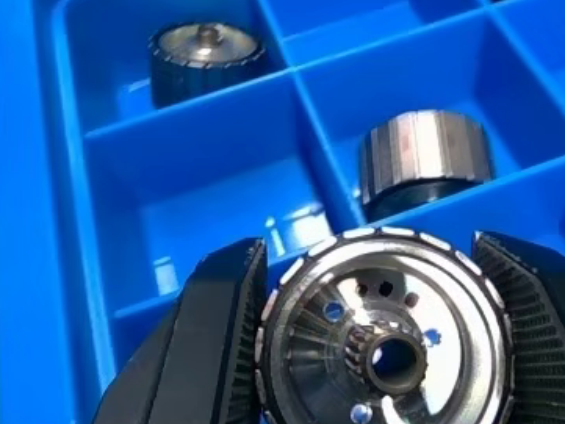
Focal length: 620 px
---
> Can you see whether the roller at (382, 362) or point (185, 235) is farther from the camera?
point (185, 235)
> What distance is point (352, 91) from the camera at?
6.7 inches
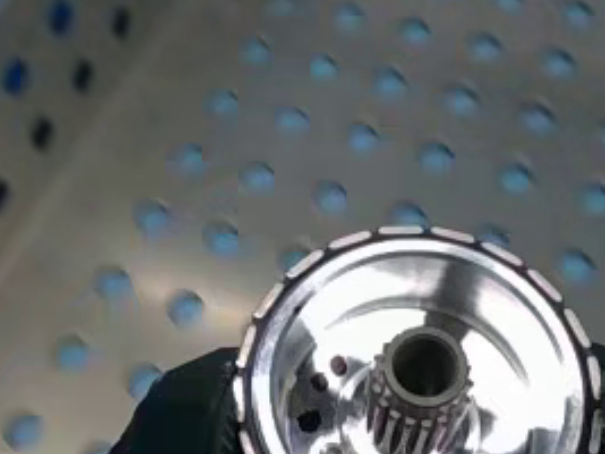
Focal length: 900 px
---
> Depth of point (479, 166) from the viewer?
7.8 inches
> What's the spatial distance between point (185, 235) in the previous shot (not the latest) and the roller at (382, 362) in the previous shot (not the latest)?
4.0 inches
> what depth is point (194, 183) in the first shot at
7.0 inches
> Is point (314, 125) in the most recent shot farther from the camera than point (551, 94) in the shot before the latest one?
yes
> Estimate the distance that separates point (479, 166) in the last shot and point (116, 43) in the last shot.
3.5 inches
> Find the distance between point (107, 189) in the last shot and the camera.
7.9 inches
